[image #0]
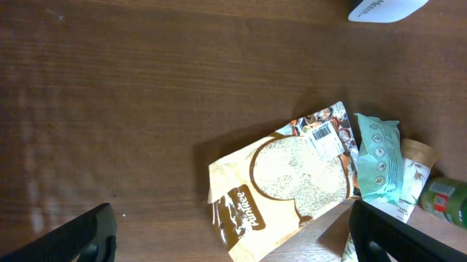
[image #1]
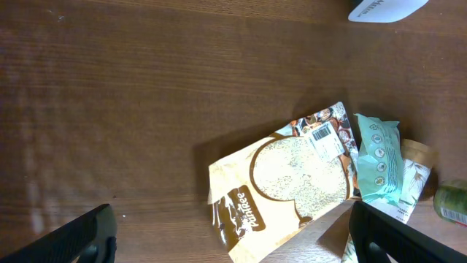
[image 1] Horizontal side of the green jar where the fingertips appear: left
